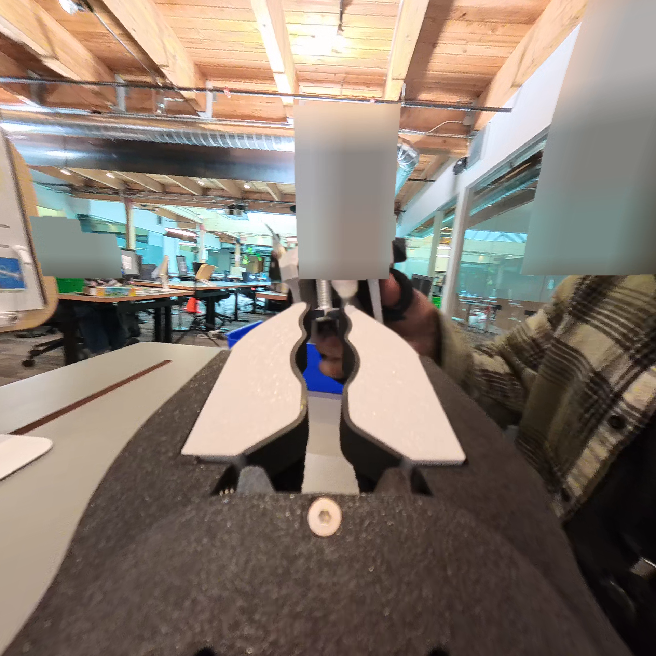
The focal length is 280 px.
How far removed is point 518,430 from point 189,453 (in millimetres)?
429

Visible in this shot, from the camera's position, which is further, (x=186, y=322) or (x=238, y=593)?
(x=186, y=322)

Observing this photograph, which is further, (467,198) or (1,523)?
(467,198)

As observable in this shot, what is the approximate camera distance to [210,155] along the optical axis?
13.189 feet

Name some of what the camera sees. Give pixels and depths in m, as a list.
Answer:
- silver bolt (323, 296): 0.136 m

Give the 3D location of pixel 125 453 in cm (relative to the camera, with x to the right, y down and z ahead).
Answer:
(-4.6, 2.9, 6.3)

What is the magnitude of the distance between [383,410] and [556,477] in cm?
33.1

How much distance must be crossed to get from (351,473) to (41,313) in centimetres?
43.7

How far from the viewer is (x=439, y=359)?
0.311 meters

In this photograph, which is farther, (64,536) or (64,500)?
(64,500)

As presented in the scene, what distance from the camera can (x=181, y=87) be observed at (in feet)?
9.679

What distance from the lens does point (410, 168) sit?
12.163 ft

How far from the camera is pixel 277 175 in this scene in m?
4.076

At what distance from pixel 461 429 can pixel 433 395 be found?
0.012 metres

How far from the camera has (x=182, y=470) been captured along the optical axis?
6.0cm

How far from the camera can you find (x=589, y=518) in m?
0.243

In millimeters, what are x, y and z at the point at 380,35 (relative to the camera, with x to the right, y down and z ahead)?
(509, -2840, 2671)

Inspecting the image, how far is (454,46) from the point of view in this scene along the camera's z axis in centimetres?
270.0
